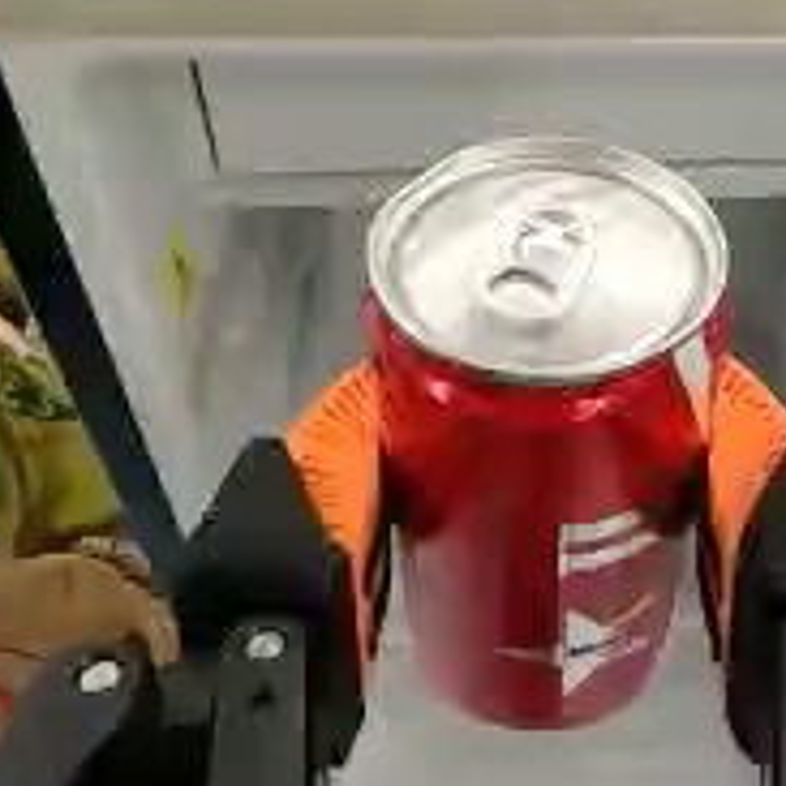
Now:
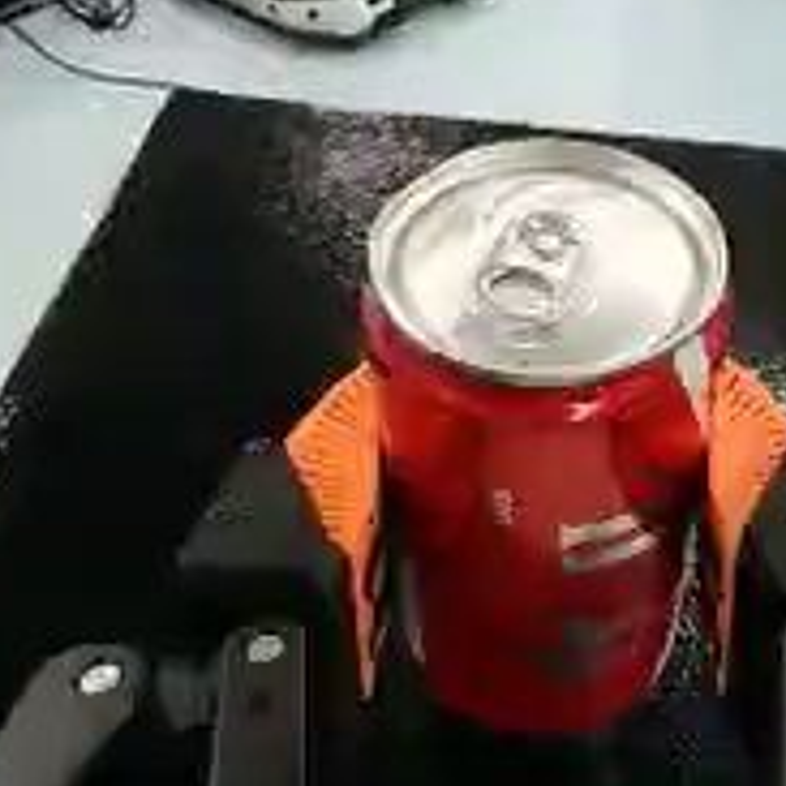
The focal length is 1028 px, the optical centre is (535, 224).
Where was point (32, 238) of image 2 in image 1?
hidden
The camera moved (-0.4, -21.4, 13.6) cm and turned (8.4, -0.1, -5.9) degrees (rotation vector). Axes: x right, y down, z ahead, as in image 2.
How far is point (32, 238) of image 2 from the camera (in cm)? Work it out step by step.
In image 1: hidden, so can't triangulate
Depth: about 154.4 cm
